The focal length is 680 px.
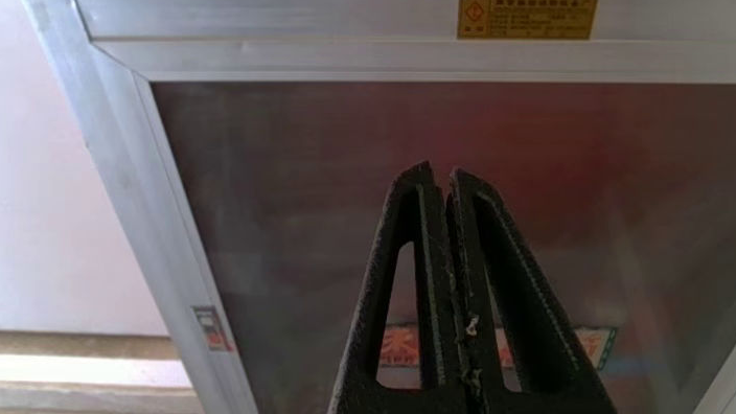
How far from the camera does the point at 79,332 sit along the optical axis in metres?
1.18

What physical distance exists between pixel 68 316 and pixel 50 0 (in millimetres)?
799

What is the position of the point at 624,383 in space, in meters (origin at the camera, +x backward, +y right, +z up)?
(-0.784, 0.300, -0.205)

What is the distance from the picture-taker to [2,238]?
1010mm

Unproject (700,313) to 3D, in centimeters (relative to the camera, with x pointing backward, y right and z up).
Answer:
(-66.9, 33.4, -10.6)

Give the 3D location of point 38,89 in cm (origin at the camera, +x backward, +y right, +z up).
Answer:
(-80.9, -38.8, 13.9)

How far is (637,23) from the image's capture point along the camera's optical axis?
0.44 metres

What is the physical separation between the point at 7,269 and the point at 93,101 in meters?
0.65

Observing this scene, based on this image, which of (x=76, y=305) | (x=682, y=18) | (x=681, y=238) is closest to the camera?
(x=682, y=18)

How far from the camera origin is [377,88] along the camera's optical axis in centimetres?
49.8

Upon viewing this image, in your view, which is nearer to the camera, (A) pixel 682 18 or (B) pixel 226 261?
(A) pixel 682 18

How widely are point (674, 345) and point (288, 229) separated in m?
0.43

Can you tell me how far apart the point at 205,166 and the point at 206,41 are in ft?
0.42

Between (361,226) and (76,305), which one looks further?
(76,305)

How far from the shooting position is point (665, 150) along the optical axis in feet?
1.70

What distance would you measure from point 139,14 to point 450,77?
8.58 inches

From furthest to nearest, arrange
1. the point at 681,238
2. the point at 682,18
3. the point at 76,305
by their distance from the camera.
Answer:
the point at 76,305, the point at 681,238, the point at 682,18

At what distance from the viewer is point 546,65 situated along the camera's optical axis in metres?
0.47

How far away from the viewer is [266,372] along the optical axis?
2.678 ft

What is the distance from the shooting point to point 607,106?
1.620 feet

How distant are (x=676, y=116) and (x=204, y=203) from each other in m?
0.39

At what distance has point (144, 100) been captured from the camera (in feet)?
1.72

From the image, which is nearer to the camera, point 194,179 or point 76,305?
point 194,179
